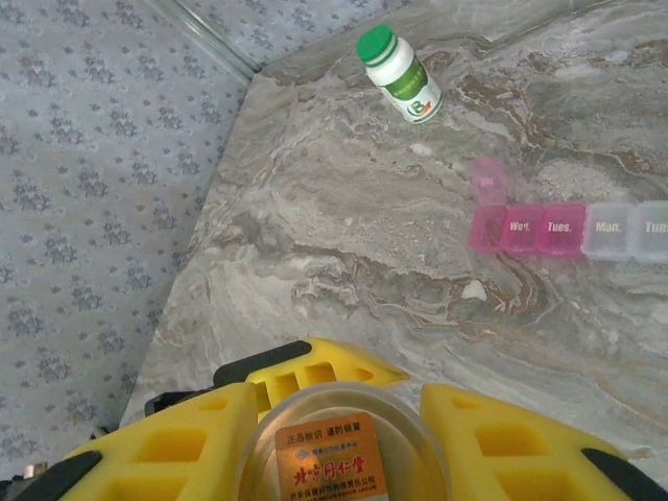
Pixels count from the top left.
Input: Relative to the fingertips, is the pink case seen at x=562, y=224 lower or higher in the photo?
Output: The pink case seen at x=562, y=224 is higher in the photo.
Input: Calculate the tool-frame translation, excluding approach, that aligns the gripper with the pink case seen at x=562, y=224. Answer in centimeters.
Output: It's 16.7 centimeters to the right and 3.8 centimeters down.
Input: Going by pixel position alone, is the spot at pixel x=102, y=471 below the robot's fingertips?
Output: Yes.
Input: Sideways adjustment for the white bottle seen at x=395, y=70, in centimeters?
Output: 5.9 centimeters to the right, more or less.
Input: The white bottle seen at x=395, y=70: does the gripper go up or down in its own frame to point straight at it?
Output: The gripper should go up.
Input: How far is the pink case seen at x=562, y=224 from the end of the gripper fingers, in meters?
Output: It measures 0.270 meters.
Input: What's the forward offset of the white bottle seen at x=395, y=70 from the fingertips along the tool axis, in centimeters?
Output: Approx. 36.9 centimeters.
